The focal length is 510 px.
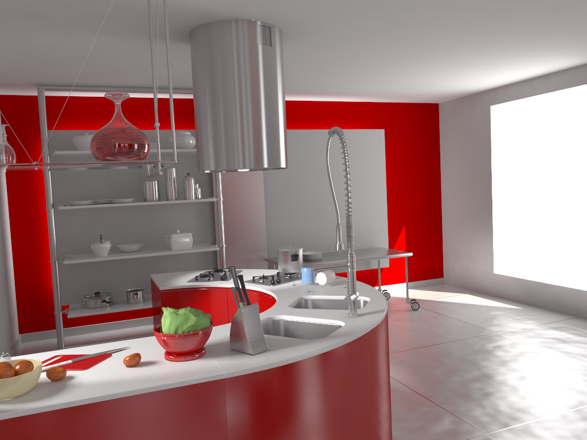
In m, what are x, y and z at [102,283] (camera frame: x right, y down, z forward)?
(-2.03, 0.67, 5.39)

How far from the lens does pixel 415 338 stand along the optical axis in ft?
16.0

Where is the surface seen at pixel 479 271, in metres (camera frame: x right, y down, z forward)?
(2.45, 0.68, 6.70)

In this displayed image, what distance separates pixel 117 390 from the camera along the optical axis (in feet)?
5.45

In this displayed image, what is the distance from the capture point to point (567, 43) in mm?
4253

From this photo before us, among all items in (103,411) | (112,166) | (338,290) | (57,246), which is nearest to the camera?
(103,411)

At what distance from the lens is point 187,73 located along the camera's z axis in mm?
4681

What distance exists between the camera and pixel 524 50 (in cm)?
442

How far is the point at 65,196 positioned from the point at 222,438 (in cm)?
415

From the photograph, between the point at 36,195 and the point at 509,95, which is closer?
the point at 36,195

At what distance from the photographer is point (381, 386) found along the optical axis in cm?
240

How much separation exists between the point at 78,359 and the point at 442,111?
20.7 feet

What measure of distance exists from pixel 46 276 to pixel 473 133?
17.8 feet

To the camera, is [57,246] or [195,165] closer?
[57,246]

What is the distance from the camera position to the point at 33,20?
3.09 m

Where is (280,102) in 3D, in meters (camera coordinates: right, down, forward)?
(-0.09, -0.80, 3.46)

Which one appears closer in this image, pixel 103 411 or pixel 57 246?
pixel 103 411

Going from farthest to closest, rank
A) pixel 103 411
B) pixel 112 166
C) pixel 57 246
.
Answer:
1. pixel 57 246
2. pixel 112 166
3. pixel 103 411

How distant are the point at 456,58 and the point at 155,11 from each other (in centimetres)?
276

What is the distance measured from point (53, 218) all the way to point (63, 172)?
57 centimetres

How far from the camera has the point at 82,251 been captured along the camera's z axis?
5.31 meters

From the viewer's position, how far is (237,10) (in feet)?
10.1

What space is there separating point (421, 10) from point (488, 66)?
2.08 m
